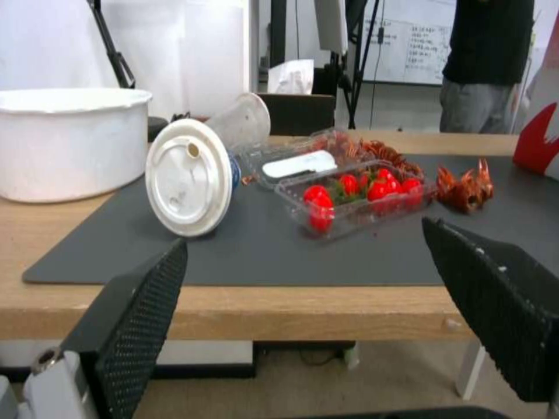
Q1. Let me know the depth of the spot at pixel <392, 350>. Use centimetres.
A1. 125.2cm.

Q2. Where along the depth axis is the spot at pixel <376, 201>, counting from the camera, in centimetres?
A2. 32.5cm.

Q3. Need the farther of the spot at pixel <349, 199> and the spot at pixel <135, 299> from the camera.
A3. The spot at pixel <349, 199>.

